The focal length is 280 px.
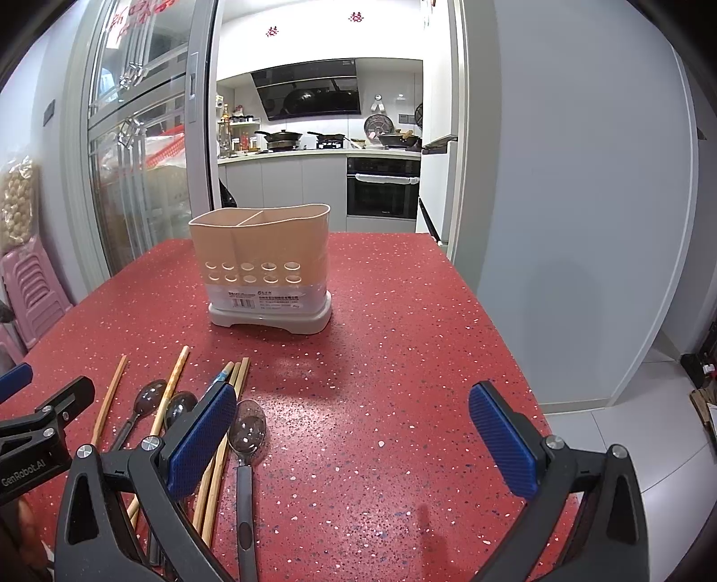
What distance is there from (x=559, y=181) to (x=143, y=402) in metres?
0.77

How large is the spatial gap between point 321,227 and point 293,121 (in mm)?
2522

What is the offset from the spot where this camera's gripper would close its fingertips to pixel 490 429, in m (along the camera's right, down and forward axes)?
(0.050, 0.009, -0.044)

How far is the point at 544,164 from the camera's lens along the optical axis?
0.41 metres

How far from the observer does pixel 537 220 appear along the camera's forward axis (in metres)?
0.47

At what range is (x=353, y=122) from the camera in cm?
206.6

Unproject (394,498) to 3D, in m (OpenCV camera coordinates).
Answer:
(0.029, 0.130, 0.151)

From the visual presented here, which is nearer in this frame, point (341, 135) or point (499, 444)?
point (499, 444)

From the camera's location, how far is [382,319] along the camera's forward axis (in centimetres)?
34.0

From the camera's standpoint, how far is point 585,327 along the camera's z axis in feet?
1.89

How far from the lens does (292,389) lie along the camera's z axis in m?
0.24

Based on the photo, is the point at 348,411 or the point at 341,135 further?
the point at 341,135

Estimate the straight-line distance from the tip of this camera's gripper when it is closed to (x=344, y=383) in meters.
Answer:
0.12

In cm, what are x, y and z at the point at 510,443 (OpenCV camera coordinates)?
(5.1, 4.4, 7.0)

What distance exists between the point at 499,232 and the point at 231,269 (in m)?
0.51

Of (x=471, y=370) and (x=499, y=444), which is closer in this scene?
(x=499, y=444)

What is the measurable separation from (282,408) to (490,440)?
0.589 feet

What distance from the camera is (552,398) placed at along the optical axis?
73.2 cm

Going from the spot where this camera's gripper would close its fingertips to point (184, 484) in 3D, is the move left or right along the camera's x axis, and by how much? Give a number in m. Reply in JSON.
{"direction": "left", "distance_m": 0.050}

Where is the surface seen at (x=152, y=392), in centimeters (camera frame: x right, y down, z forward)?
(-19.8, 8.6, 21.2)

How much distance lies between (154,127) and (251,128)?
1.97 meters

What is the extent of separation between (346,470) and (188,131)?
2.671ft

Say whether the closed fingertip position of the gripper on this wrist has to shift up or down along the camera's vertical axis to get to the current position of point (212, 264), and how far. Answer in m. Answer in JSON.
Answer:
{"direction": "up", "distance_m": 0.083}

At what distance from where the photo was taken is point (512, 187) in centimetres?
45.1

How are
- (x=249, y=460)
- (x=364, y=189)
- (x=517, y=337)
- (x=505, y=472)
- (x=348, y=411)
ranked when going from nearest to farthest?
(x=505, y=472) < (x=249, y=460) < (x=348, y=411) < (x=517, y=337) < (x=364, y=189)

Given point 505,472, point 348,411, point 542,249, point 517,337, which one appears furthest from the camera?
point 517,337

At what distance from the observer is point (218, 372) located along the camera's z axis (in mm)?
254
